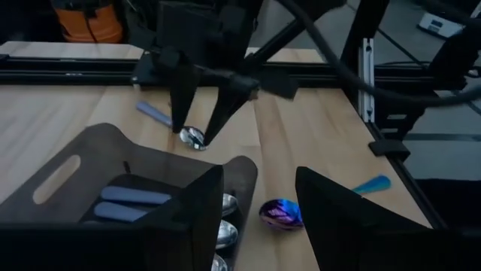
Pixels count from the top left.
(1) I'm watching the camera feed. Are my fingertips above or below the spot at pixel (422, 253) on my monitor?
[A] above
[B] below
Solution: [A]
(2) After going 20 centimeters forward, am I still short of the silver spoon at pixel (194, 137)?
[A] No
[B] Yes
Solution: [B]
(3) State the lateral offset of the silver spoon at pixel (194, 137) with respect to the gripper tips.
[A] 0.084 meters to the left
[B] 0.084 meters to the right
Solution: [A]
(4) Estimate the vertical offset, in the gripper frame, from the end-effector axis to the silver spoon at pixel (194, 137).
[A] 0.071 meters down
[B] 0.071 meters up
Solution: [A]
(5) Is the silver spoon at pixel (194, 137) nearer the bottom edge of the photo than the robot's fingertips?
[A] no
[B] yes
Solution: [A]
